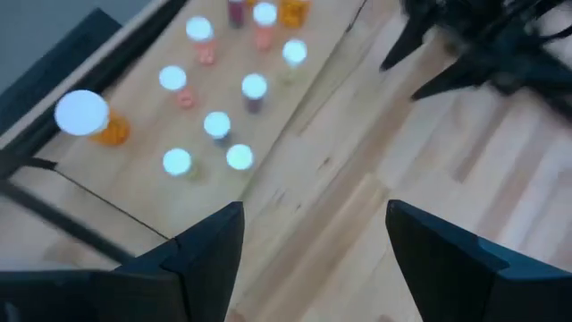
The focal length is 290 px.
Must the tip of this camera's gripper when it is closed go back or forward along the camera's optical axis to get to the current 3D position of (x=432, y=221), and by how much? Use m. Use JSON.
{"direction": "back", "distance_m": 0.024}

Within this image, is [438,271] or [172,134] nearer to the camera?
[438,271]

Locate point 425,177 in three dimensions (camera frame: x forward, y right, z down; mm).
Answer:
(431, 205, 20)

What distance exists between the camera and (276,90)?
0.374 meters

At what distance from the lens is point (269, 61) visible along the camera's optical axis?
0.378 meters

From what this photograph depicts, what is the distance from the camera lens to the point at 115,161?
13.20 inches

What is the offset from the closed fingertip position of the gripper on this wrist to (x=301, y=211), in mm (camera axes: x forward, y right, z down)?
(290, 8, 47)

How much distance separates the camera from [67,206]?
363 mm

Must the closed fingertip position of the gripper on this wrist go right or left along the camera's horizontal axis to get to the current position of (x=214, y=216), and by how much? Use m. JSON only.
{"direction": "left", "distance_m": 0.033}

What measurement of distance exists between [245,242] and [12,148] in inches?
12.14

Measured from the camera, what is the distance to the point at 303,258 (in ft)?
1.279

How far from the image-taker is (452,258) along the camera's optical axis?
69 mm

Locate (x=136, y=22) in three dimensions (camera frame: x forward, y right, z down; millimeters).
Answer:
(396, -211, -195)

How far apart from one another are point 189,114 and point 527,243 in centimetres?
52.7

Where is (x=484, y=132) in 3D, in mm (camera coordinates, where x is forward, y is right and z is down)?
(458, 313, -50)

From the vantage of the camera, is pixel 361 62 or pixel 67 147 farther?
pixel 361 62

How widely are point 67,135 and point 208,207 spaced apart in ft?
0.705

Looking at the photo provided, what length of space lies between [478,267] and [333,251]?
35.0cm

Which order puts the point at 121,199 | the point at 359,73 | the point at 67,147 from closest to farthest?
the point at 121,199
the point at 67,147
the point at 359,73

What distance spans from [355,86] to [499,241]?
31.9cm

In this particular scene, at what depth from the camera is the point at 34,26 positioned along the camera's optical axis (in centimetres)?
73.2

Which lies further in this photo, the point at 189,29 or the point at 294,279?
the point at 294,279

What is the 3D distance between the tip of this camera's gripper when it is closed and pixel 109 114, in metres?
0.270

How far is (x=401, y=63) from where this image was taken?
457 millimetres

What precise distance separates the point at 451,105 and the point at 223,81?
1.160 ft

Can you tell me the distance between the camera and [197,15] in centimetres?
37.5

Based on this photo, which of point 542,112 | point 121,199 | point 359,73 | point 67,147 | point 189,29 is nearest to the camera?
point 189,29
